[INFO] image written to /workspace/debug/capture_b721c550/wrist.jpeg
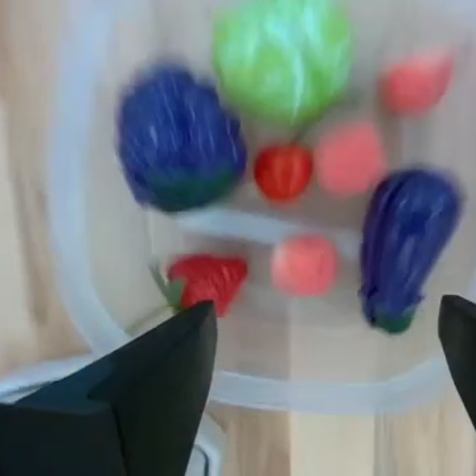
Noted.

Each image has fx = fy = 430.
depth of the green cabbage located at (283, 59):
144 mm
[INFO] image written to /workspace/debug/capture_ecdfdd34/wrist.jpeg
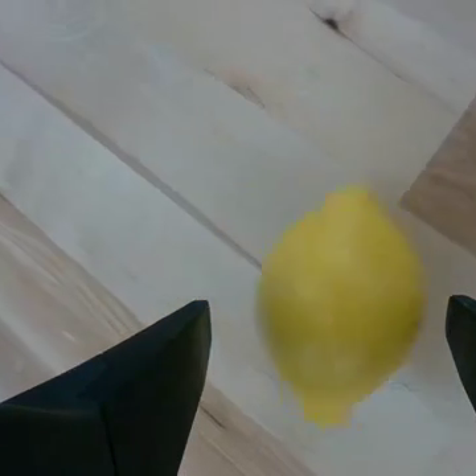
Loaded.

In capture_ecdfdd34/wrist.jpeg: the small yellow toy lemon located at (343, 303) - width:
50 mm
